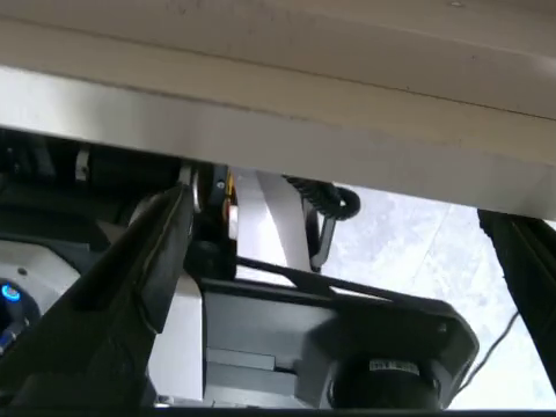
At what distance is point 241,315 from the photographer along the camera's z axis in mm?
296

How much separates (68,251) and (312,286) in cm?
19.7

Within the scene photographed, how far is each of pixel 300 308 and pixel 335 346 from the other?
4.3 centimetres

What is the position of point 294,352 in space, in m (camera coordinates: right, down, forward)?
(0.014, 0.117, 0.306)

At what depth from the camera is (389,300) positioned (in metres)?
0.287

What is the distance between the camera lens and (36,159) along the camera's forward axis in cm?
45.3

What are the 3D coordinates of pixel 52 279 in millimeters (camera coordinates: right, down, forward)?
(-177, 56, 314)

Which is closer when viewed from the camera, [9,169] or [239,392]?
[239,392]

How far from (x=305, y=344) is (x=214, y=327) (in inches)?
2.87

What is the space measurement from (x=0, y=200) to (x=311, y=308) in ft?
1.034

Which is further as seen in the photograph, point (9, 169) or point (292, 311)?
point (9, 169)

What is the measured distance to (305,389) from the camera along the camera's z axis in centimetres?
31.7

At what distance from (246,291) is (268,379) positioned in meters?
0.089

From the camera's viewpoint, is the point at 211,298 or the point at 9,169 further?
the point at 9,169

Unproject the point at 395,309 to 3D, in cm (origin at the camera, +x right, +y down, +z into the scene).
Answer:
(8.9, 7.7, 28.1)

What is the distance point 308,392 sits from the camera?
31.6 cm

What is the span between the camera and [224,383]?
33.0 centimetres

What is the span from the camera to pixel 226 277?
301mm

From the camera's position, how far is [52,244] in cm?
31.9

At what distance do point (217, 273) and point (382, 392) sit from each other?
152 millimetres

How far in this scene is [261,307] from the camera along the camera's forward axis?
291mm
